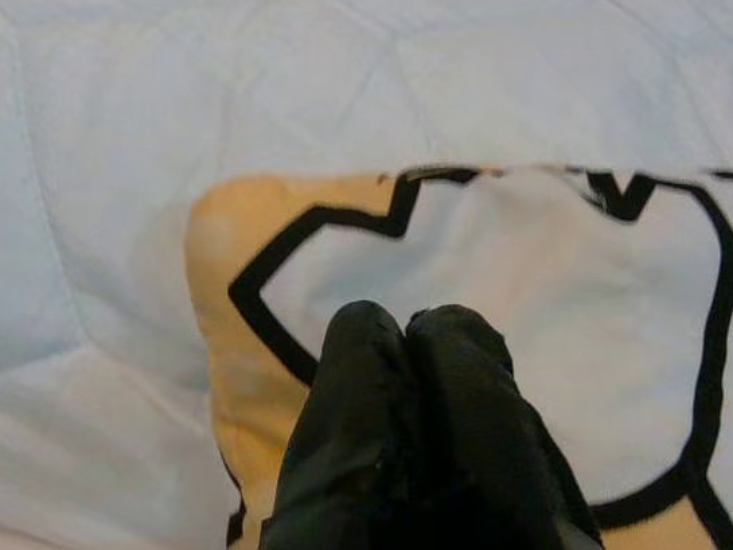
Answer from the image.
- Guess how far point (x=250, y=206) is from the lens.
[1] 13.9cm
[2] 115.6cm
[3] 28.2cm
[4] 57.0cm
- [1]
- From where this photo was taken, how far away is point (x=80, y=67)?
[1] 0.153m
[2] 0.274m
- [1]
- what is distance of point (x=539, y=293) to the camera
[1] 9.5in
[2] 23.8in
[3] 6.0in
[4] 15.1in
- [3]
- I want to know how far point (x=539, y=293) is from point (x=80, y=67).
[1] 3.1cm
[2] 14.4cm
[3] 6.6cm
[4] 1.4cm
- [2]
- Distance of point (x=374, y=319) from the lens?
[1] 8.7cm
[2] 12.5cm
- [1]
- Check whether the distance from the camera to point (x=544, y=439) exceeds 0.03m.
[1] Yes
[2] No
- [1]
